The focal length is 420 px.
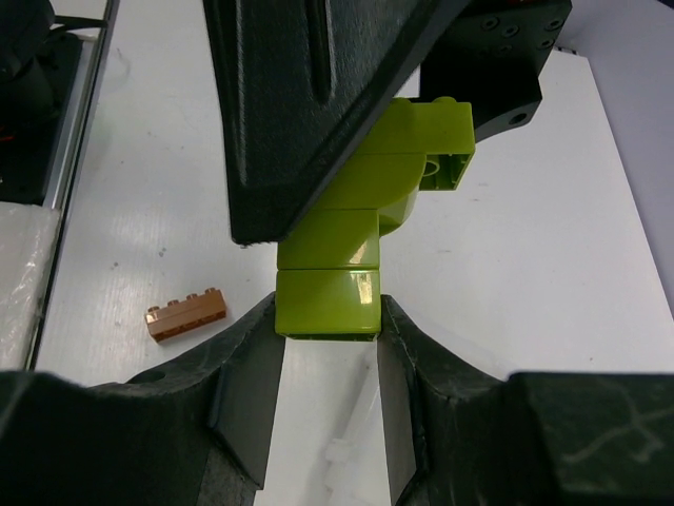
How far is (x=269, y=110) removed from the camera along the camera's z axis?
3.45 inches

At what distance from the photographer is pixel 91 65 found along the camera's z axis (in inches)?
17.24

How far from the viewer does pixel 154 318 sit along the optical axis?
33.7 cm

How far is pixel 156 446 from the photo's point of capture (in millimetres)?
54

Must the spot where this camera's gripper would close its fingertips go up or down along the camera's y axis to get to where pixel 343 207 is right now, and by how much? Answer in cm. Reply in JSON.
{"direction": "up", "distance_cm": 3.2}

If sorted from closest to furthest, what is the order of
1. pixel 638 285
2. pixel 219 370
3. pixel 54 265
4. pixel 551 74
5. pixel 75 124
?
pixel 219 370
pixel 54 265
pixel 75 124
pixel 638 285
pixel 551 74

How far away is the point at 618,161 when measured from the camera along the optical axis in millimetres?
604

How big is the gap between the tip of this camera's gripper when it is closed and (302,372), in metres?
0.252

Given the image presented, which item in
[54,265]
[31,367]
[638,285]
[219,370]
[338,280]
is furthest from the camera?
[638,285]

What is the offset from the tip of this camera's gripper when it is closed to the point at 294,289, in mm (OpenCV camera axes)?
(-10, -7, -28)

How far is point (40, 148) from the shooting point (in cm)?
38.5

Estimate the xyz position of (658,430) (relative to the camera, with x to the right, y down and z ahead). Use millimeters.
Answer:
(24, 14, 31)

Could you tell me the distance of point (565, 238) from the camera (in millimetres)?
521

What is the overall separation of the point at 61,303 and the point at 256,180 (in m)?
0.350

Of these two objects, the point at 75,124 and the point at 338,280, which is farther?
the point at 75,124

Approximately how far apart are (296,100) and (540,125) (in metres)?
0.597

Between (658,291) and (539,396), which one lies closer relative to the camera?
(539,396)

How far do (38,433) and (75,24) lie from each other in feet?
1.805

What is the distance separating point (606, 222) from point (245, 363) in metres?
0.596

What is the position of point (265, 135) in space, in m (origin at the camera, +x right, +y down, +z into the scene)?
(-0.017, -0.024, 0.088)

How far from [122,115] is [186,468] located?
0.456 meters

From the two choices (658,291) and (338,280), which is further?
(658,291)

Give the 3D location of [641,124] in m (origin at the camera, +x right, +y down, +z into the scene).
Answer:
(0.423, -0.179, 0.582)

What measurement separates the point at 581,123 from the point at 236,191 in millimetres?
671

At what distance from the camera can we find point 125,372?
344 millimetres

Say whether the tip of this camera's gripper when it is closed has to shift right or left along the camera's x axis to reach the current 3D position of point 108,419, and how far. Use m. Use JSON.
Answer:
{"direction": "left", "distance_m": 0.020}

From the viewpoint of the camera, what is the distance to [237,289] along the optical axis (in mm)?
393
